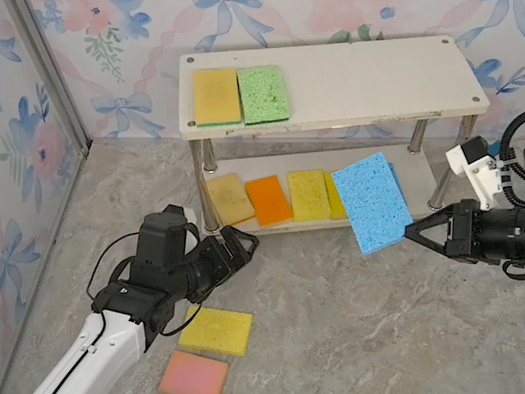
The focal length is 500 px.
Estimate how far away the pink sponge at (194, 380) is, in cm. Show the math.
True size: about 11.1 cm
Edge pixels: (164, 372), (224, 387)
Size in pixels = sqrt((224 - 164)^2 + (387 - 372)^2) = 62 px
Distance from the camera = focal length * true size / size in pixels = 500 * 11.1 / 62 = 89.5 cm
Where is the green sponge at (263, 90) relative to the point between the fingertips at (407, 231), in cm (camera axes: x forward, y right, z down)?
15.8, -19.5, -21.3
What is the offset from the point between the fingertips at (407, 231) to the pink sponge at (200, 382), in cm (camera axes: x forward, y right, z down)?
21.7, -30.6, 27.5
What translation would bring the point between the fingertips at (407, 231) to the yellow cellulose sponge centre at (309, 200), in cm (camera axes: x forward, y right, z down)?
38.2, -11.2, -3.5
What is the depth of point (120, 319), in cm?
56.5
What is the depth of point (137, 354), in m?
0.57
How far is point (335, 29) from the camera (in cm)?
104.1
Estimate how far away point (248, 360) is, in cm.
89.1
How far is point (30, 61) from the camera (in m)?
1.04
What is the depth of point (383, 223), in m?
0.65
